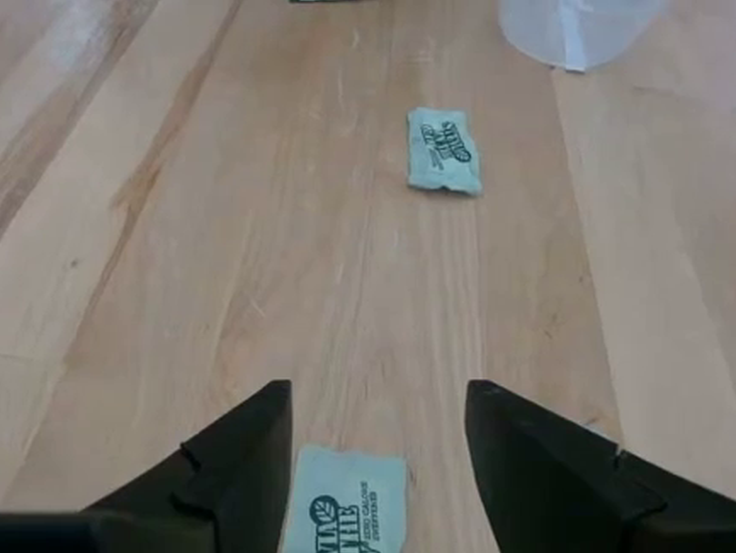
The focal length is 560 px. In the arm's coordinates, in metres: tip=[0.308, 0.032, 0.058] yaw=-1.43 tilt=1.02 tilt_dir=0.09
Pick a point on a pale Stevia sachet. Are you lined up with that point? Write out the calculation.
Pale Stevia sachet: pixel (344, 543)
Where the gripper would land if lowered straight down: (339, 519)
Gap right in the image ≈ 0.001 m
Gap up in the image ≈ -0.007 m
Image right, in the arm's axes = (cos(yaw), sin(yaw)) = (cos(-1.43), sin(-1.43)) = (0.140, -0.990)
Image up, in the arm's axes = (-sin(yaw), cos(yaw)) = (0.990, 0.140)
Move = gap right · image right + gap up · image up = 0.001 · (0.140, -0.990) + (-0.007) · (0.990, 0.140) = (-0.007, -0.002) m
New position = tip + move = (0.308, 0.032) + (-0.007, -0.002) = (0.301, 0.030) m
Length of the move = √((-0.007)² + (-0.002)²) = 0.007 m
Lined up (within 0.02 m)? 0.007 < 0.02, so yes
